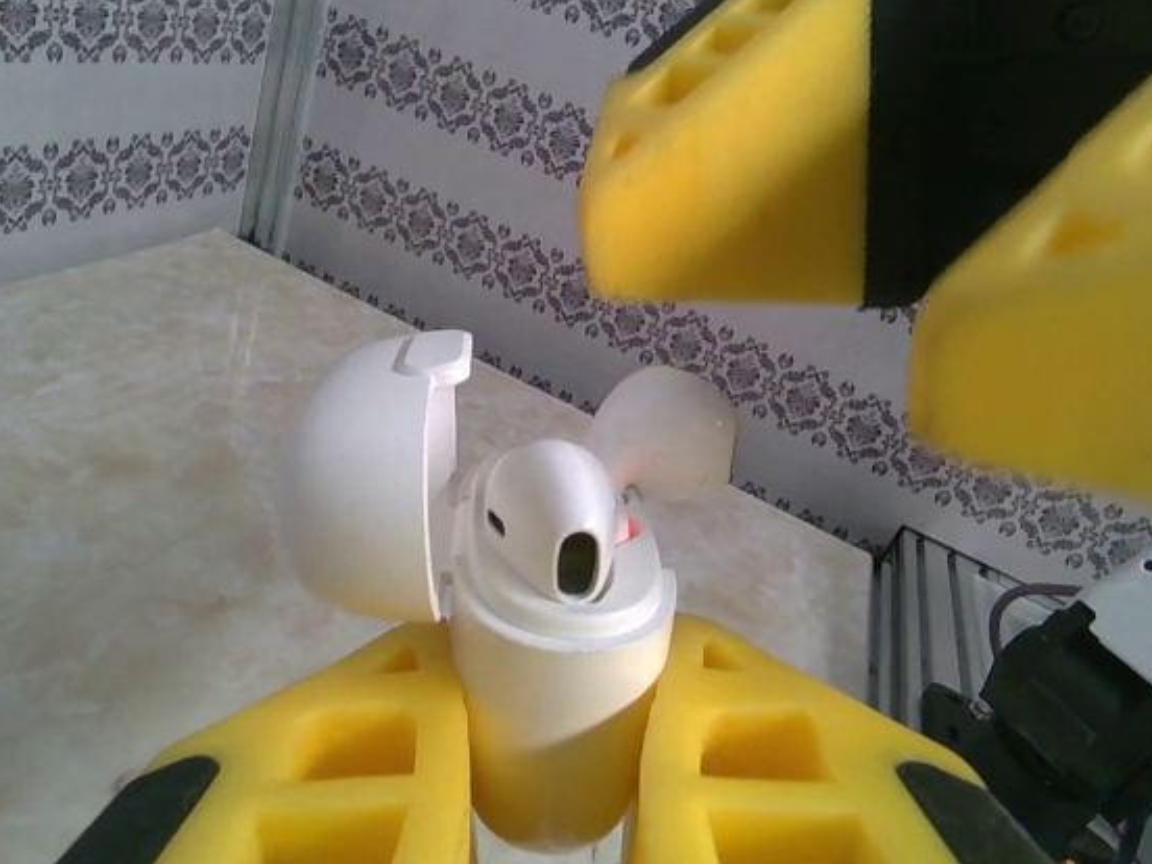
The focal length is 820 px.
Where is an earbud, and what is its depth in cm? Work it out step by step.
Position in the image: (549, 516)
Opposite edges: (482, 483), (614, 545)
Apparent size = sqrt((614 - 482)^2 + (545 - 483)^2) = 146 px
True size ≈ 1.4 cm
Distance from the camera = focal length * true size / apparent size = 820 * 1.4 / 146 = 7.9 cm
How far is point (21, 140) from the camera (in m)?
0.616
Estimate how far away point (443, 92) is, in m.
0.792
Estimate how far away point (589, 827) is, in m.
0.081
